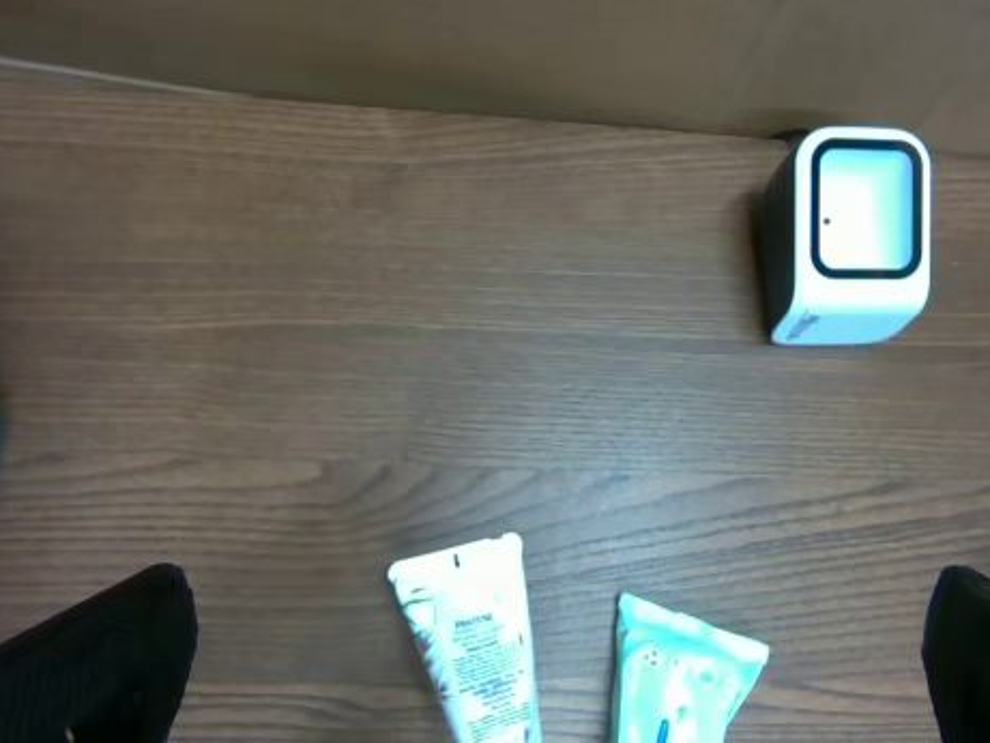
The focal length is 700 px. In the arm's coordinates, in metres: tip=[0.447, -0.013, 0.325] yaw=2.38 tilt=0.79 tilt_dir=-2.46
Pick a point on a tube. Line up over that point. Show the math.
Tube: pixel (462, 583)
Spot straight below the gripper: (473, 596)
Offset right in the image ≈ -0.005 m
Offset up in the image ≈ 0.007 m
Image right, in the arm's axes = (cos(yaw), sin(yaw)) = (cos(2.38), sin(2.38)) = (-0.724, 0.690)
Image up, in the arm's axes = (-sin(yaw), cos(yaw)) = (-0.690, -0.724)
Move = offset right × image right + offset up × image up = -0.005 × (-0.724, 0.690) + 0.007 × (-0.690, -0.724) = (-0.001, -0.009) m
Target = tip + move = (0.447, -0.013) + (-0.001, -0.009) = (0.446, -0.022) m
Distance to move = √((-0.001)² + (-0.009)²) = 0.009 m
Lined up already (within 0.02 m)? 0.009 < 0.02, so yes
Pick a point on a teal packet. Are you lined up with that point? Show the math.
Teal packet: pixel (690, 666)
Spot straight below the gripper: (473, 596)
Offset right in the image ≈ 0.122 m
Offset up in the image ≈ -0.037 m
Image right, in the arm's axes = (cos(yaw), sin(yaw)) = (cos(2.38), sin(2.38)) = (-0.724, 0.690)
Image up, in the arm's axes = (-sin(yaw), cos(yaw)) = (-0.690, -0.724)
Move = offset right × image right + offset up × image up = 0.122 × (-0.724, 0.690) + (-0.037) × (-0.690, -0.724) = (-0.063, 0.111) m
Target = tip + move = (0.447, -0.013) + (-0.063, 0.111) = (0.384, 0.098) m
Distance to move = √((-0.063)² + 0.111²) = 0.128 m
Lined up (within 0.02 m)? 0.128 ≥ 0.02, so no
